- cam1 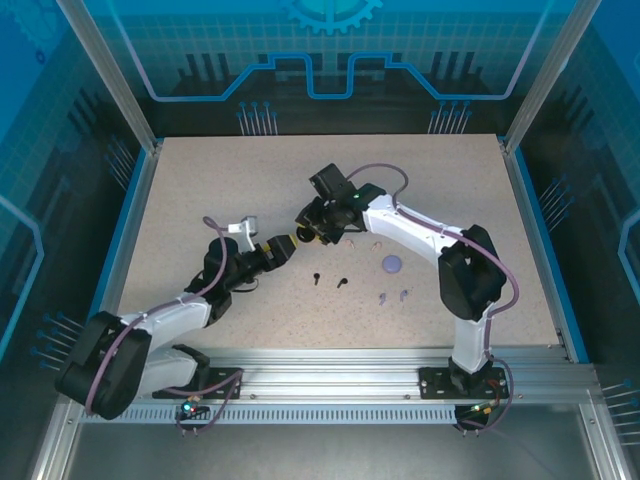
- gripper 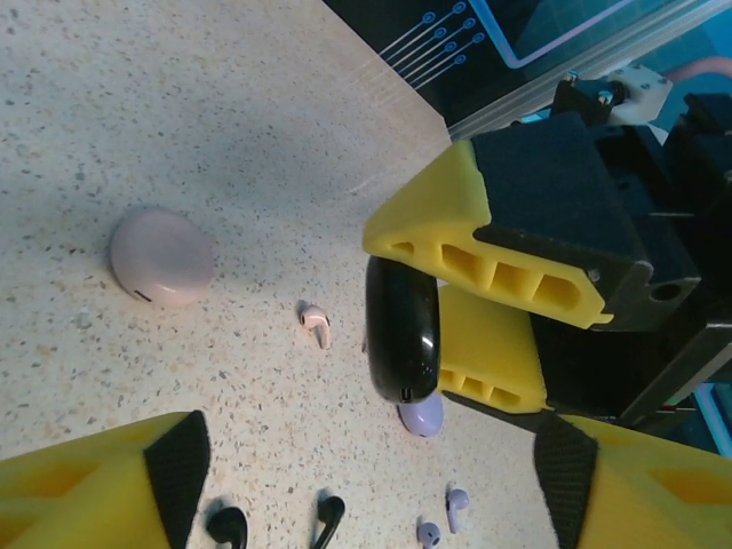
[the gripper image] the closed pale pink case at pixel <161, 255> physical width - 5 centimetres
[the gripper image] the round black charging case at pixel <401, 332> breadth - 2 centimetres
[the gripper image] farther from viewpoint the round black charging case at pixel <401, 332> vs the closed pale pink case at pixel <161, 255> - the closed pale pink case
